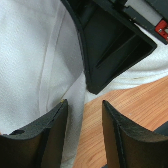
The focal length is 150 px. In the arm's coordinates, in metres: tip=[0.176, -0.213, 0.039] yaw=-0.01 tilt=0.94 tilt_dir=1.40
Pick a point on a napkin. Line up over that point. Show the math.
Napkin: pixel (4, 63)
Where the gripper would land: (83, 104)
Error right in the image ≈ -0.083 m
Error up in the image ≈ 0.042 m
Image right, in the arm's axes = (cos(yaw), sin(yaw)) = (cos(-0.01), sin(-0.01)) = (1.000, -0.010)
Image up, in the arm's axes = (-sin(yaw), cos(yaw)) = (0.010, 1.000)
Move = error right × image right + error up × image up = -0.083 × (1.000, -0.010) + 0.042 × (0.010, 1.000) = (-0.083, 0.043) m
New position = tip + move = (0.176, -0.213) + (-0.083, 0.043) = (0.093, -0.170) m
Length of the move = √((-0.083)² + 0.043²) = 0.093 m
Lined up to begin with (within 0.02 m)? 0.093 ≥ 0.02, so no
